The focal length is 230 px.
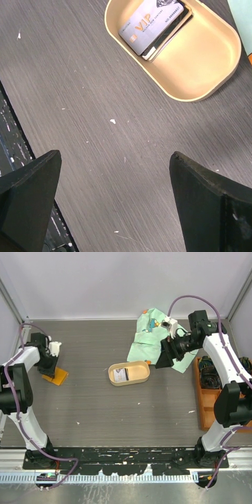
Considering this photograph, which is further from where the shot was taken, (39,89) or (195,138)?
(39,89)

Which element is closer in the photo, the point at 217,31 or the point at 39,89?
the point at 217,31

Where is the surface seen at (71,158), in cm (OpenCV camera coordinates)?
(-10.0, 6.0, 41.1)

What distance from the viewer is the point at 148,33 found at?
32.5cm

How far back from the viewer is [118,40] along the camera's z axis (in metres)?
0.320

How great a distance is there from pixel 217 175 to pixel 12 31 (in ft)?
1.666

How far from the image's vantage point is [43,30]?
42.8 cm

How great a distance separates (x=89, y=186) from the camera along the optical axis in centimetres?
39.7

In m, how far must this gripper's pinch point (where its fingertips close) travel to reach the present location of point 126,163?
0.218

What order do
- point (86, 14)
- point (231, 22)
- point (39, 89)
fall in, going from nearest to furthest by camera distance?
point (231, 22), point (86, 14), point (39, 89)

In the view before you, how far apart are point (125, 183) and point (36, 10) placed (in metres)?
0.369

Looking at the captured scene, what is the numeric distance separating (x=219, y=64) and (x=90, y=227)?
334mm

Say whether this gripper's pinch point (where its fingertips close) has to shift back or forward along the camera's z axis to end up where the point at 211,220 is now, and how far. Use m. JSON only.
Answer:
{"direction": "back", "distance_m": 0.064}

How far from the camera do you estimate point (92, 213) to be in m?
0.396

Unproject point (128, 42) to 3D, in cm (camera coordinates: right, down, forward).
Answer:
(0.4, -12.4, 33.7)

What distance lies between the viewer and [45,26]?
42.6 cm

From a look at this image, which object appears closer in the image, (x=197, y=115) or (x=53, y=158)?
(x=53, y=158)

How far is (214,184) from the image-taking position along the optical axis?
0.090 metres

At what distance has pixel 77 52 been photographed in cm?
39.7

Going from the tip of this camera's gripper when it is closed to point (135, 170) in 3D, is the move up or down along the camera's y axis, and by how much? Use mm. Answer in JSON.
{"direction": "down", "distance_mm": 50}

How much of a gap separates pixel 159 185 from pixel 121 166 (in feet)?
0.219

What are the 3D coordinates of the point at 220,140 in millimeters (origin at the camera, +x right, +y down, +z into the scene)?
(124, 19, 302)

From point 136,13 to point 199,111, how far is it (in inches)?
6.59

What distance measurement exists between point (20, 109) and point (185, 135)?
1.108 feet

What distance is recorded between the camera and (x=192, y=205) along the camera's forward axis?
0.107 metres

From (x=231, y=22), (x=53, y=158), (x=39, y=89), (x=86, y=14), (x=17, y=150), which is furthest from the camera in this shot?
(x=17, y=150)

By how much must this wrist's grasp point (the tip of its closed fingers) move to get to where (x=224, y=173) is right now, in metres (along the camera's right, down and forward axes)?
(0.138, 0.043, 0.153)
